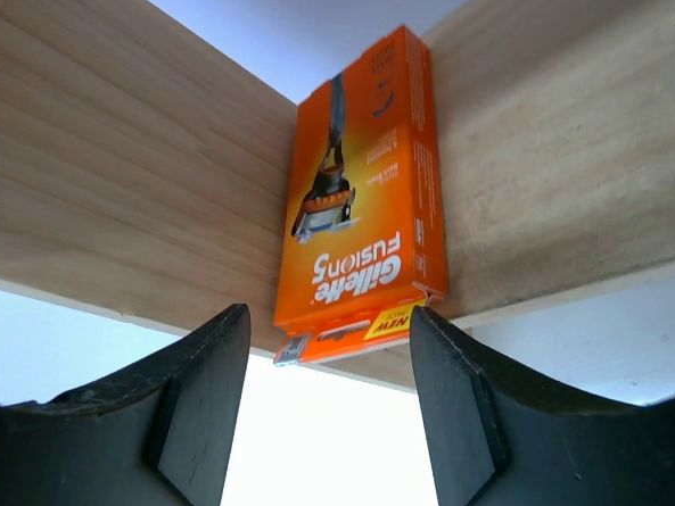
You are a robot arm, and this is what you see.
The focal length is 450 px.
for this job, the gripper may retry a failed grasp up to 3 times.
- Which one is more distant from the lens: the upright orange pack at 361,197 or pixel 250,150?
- Pixel 250,150
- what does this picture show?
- a gripper's two dark fingers are open in front of an orange razor box resting against light wooden boards.
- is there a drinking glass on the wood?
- no, there isn't one.
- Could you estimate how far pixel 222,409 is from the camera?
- 4.5 inches
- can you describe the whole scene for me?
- an orange gillette fusion5 razor box sits in the corner where two light wooden boards meet, with its printing upside down in the view. two dark gripper fingers reach in from the bottom of the picture, one on each side. the background beyond the wood is pale and very bright near the bottom.
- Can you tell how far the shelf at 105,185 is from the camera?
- 8.6 inches
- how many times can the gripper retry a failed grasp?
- it can retry up to 3 times.
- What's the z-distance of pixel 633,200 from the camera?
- 6.5 inches
